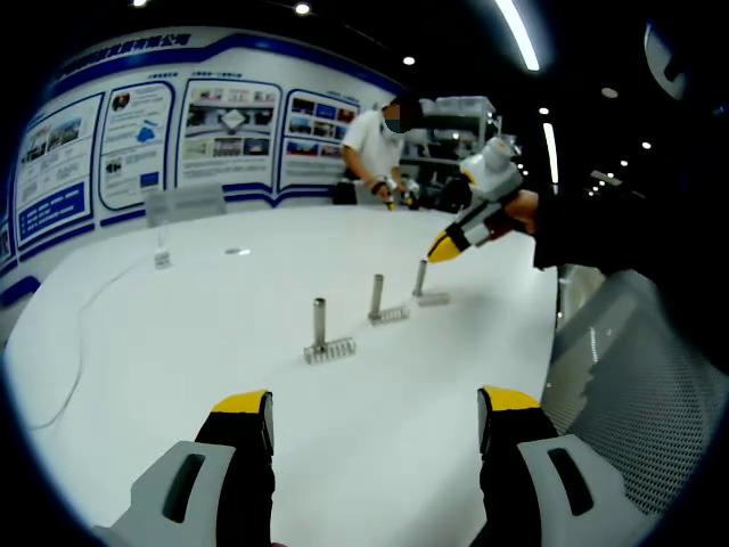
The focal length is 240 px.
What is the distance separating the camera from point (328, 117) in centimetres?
218.5

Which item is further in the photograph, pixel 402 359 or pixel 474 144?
pixel 474 144

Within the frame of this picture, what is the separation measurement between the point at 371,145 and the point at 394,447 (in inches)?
62.21

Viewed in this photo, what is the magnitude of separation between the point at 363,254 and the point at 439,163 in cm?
200.8

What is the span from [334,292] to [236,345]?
17.5 cm

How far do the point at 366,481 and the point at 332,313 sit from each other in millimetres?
214

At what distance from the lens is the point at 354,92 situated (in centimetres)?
223.3

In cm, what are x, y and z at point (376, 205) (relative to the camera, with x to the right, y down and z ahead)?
(3.8, -49.3, 154.7)

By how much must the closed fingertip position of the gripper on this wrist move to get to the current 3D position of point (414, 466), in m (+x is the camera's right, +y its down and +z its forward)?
(0.027, 0.073, 0.016)

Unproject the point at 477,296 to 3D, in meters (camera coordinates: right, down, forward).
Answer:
(0.192, 0.030, 0.404)

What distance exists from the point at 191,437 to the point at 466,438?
0.217 metres

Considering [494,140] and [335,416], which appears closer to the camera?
[335,416]

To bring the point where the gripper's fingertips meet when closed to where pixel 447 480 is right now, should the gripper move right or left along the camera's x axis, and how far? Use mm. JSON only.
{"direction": "right", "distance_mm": 50}

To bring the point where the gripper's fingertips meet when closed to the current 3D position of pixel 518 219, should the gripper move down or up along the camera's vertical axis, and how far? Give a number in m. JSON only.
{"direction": "up", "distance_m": 0.144}

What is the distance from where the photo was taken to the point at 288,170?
2164 millimetres

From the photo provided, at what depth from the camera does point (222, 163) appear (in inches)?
65.24

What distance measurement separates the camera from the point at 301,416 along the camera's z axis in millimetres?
163

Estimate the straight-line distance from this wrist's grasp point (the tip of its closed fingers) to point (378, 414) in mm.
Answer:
78

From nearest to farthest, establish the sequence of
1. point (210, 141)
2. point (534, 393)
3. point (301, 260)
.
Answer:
point (534, 393) → point (301, 260) → point (210, 141)

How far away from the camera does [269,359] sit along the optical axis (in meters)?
0.216

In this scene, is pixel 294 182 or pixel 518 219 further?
pixel 294 182

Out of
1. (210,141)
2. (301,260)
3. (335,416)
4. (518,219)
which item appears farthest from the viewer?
(210,141)

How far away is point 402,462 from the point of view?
0.442 ft

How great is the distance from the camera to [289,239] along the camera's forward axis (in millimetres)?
606

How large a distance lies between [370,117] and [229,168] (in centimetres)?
133.3

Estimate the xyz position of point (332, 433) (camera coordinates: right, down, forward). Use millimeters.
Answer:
(-29, 115, 153)

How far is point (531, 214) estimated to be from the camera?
272 millimetres
